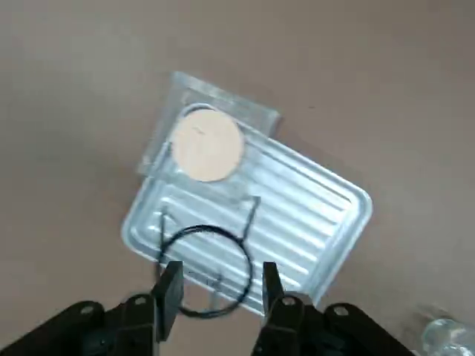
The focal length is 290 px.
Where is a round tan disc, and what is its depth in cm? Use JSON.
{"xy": [205, 144], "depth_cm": 33.5}
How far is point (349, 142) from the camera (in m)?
0.350
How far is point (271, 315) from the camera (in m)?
0.098
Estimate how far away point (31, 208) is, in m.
0.352
